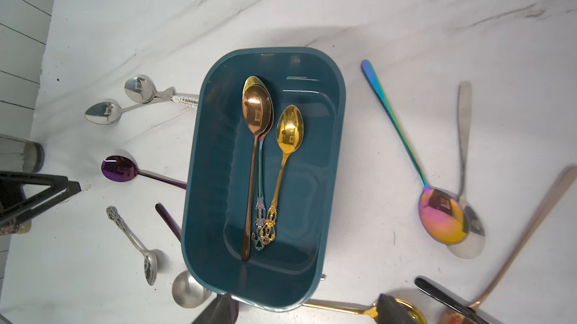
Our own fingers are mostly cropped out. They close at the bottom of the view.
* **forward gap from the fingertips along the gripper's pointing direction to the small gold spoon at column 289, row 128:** 8 inches
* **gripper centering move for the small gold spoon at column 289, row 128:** Left: 1 inch and up: 1 inch
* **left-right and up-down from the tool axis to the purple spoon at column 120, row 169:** Left: 12 inches and down: 2 inches
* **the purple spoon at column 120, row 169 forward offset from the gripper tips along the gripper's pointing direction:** 10 inches
